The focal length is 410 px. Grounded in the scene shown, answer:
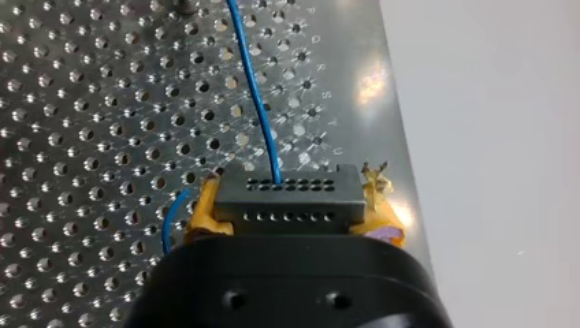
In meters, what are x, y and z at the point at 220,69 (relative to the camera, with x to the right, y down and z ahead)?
(-0.047, -0.069, 0.283)

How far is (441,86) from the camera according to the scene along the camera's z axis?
0.293 meters

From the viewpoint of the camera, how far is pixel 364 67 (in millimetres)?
290

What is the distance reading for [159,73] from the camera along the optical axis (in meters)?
0.280

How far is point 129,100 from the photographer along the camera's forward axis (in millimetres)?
277

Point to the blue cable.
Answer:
(253, 88)

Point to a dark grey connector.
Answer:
(287, 190)

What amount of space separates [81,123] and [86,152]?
0.020m

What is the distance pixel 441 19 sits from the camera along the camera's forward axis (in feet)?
0.974

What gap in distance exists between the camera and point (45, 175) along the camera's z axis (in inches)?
10.66

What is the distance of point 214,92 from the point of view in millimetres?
281

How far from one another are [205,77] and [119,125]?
6.6 centimetres

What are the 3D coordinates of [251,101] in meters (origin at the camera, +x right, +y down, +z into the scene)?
(-0.026, -0.046, 0.282)

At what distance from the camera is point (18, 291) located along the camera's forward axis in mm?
265

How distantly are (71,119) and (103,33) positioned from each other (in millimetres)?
62

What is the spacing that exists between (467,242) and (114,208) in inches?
9.54
